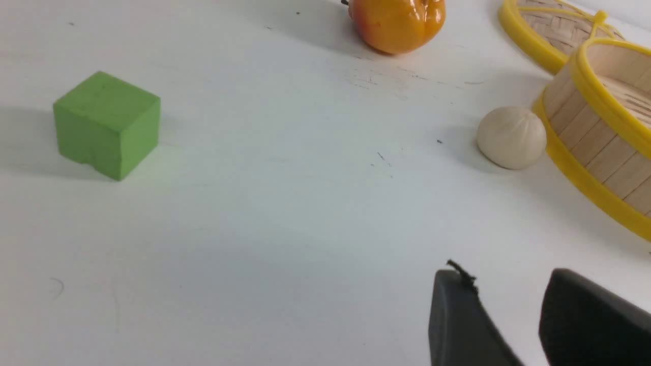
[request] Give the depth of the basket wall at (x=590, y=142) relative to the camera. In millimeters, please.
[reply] The basket wall at (x=590, y=142) sits about 367mm away.
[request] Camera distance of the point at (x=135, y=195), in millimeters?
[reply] It's 240mm away.
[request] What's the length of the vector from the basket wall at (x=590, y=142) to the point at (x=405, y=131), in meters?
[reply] It comes to 0.150m.
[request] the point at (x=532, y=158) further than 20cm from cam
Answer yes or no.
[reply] Yes.
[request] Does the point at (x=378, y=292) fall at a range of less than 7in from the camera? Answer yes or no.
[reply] No.
